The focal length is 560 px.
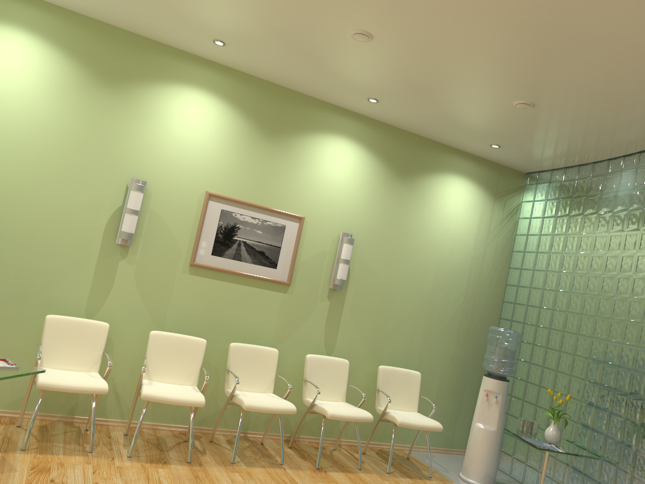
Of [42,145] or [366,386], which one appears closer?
[42,145]

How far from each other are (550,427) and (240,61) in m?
4.26

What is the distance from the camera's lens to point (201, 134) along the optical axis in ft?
16.7

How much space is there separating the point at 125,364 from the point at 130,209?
1.35m

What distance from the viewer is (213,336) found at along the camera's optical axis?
5166 mm

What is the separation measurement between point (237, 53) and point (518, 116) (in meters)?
2.52

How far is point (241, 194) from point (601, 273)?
11.4 ft

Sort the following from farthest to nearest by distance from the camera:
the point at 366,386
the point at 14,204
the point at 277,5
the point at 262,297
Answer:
1. the point at 366,386
2. the point at 262,297
3. the point at 14,204
4. the point at 277,5

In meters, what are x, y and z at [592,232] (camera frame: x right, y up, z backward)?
(2.67, 0.09, -5.52)

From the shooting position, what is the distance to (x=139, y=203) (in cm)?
476

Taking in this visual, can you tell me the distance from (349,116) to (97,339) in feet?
10.4

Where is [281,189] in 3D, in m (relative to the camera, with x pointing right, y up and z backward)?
(-0.39, 0.51, -5.41)

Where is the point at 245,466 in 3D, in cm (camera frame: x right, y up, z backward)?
(-62, -181, -452)

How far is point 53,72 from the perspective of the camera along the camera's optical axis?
459 cm

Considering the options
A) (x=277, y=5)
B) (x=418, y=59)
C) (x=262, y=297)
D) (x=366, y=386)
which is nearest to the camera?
(x=277, y=5)

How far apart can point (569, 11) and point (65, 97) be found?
382 centimetres

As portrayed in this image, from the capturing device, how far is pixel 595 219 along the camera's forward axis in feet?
18.1

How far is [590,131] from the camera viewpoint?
4882 millimetres

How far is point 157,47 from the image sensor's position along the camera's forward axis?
4.92m

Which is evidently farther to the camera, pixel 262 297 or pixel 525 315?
pixel 525 315

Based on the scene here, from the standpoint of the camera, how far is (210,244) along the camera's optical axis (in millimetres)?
5139

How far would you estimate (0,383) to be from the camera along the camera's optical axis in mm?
4477

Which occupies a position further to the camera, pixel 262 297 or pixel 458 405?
pixel 458 405
